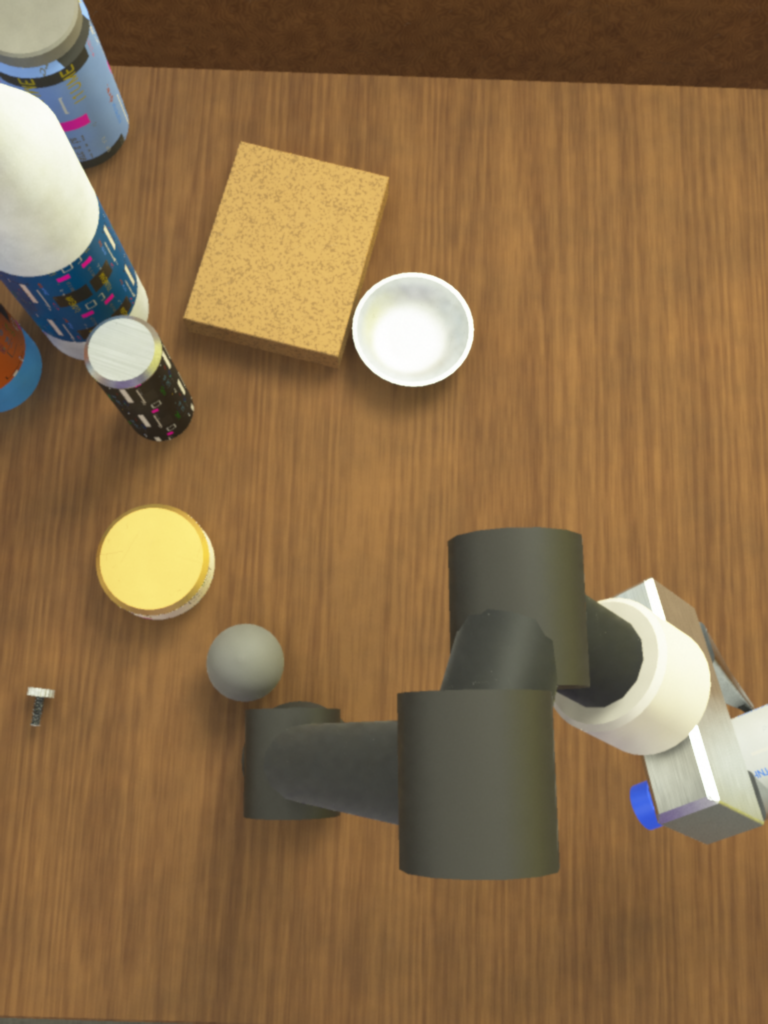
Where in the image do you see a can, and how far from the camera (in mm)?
(155,561), 747 mm

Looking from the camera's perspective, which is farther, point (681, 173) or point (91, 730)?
point (681, 173)

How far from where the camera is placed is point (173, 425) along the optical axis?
30.54 inches

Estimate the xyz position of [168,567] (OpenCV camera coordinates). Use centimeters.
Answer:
(-16.1, 4.1, 74.6)

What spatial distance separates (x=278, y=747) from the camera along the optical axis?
2.008 ft

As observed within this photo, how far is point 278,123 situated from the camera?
2.842ft

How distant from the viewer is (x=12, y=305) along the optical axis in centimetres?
82.7

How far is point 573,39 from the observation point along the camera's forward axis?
122.6 centimetres

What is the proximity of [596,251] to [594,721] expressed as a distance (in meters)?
0.483

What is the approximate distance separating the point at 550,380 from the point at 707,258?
17.5 centimetres

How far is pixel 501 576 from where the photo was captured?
437 mm

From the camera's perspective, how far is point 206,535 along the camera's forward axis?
776mm

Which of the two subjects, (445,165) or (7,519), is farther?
(445,165)

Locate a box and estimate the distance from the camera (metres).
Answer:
(287,255), 0.810 metres

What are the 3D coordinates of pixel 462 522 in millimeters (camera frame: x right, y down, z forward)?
(62, 8, 792)

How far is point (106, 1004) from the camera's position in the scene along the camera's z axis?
0.713 metres

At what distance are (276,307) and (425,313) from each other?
0.123 meters

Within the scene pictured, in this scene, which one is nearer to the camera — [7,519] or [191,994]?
[191,994]

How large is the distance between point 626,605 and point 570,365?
0.357 meters
